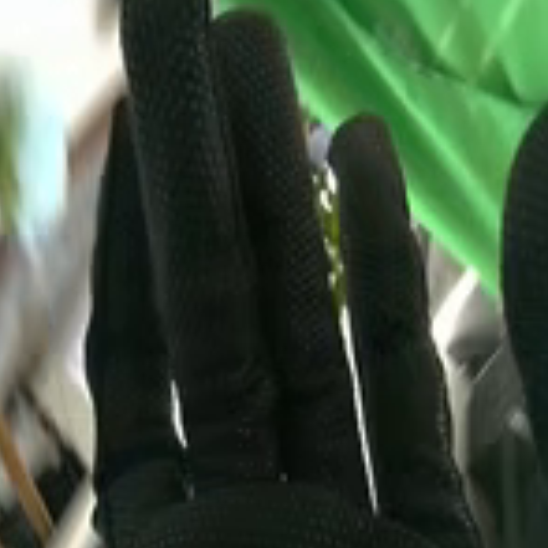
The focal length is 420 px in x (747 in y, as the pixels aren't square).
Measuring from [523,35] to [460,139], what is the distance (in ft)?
0.752

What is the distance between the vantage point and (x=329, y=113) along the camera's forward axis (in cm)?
139.0

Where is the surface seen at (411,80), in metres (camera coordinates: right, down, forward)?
(0.420, -0.331, 1.270)

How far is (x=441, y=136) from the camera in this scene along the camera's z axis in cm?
129.1

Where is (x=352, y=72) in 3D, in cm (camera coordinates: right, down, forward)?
(24.8, -35.6, 132.6)

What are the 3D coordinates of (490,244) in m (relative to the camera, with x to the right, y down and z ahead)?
(0.731, -0.056, 1.390)

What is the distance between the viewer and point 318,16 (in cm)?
131.4

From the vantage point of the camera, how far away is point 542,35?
1.117 m

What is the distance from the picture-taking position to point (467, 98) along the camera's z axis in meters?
1.232

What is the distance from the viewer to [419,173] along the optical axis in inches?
53.66

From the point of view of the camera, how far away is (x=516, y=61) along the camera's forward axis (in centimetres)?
115.9

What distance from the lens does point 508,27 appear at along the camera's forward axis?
3.744ft

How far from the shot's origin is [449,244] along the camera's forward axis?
1.444 m

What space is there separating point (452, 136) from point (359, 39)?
333mm
